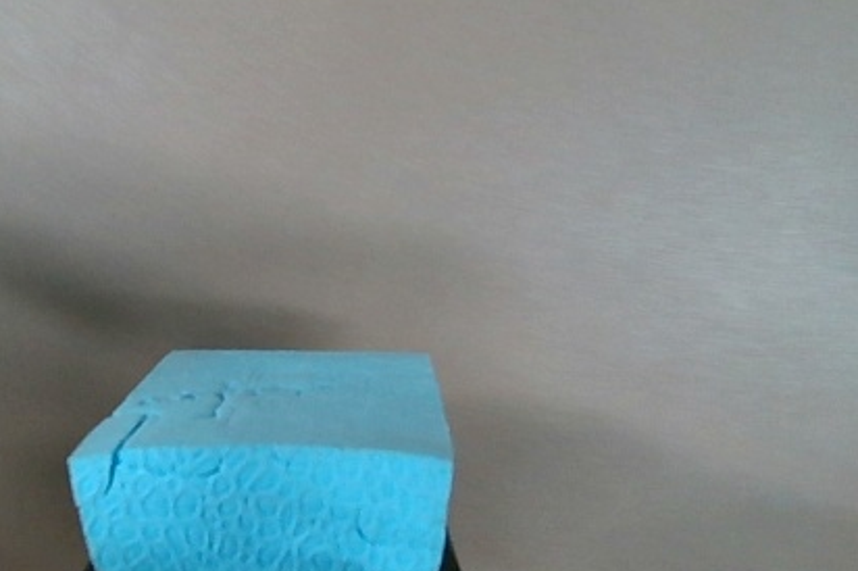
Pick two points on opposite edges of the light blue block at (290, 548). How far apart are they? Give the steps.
True size ≈ 5.4 cm
Endpoints: (91, 550), (443, 547)
Size in pixels = √((443 - 91)² + (550 - 547)²) = 352 px
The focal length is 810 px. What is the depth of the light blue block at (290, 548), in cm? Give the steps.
Distance from the camera = focal length · true size / size in pixels = 810 · 5.4 / 352 = 12.4 cm
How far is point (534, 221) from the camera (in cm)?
24.8
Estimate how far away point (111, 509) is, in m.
0.12
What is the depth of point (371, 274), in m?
0.26
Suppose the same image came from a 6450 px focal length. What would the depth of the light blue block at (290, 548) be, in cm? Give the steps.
Distance from the camera = focal length · true size / size in pixels = 6450 · 5.4 / 352 = 98.9 cm
